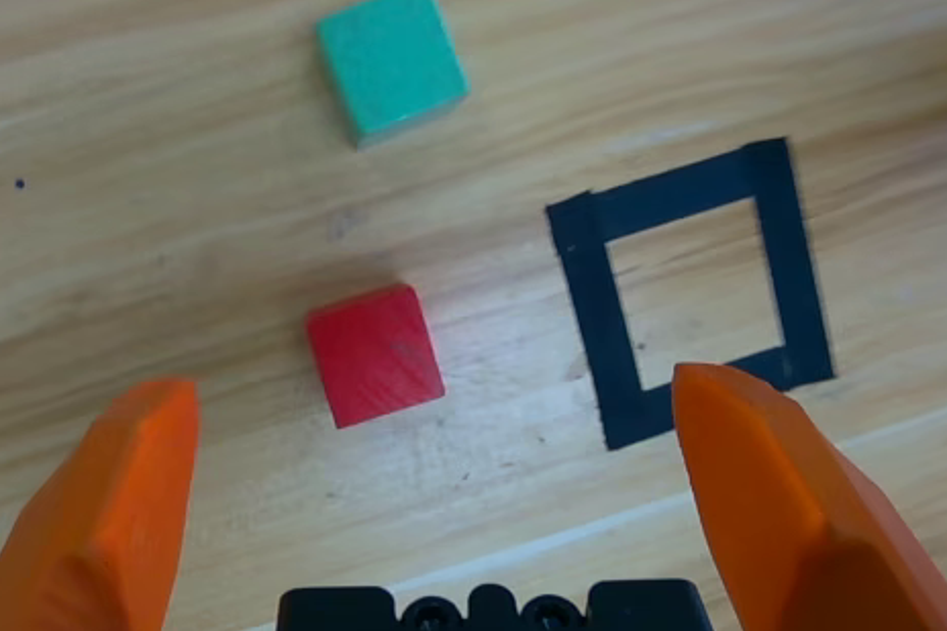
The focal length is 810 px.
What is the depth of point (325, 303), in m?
0.31
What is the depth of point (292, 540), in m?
0.32
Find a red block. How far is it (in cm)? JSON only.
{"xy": [374, 356], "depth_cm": 27.5}
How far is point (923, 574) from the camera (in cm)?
8.8
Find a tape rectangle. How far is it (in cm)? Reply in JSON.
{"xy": [690, 288], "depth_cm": 32.3}
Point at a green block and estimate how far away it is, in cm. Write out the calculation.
Location: (390, 60)
Opposite edges: (332, 86), (451, 38)
Apparent span = sqrt((451 - 332)^2 + (86 - 38)^2) = 128 px
Actual span ≈ 4.2 cm
Distance from the camera = focal length * actual span / apparent span = 810 * 4.2 / 128 = 26.6 cm
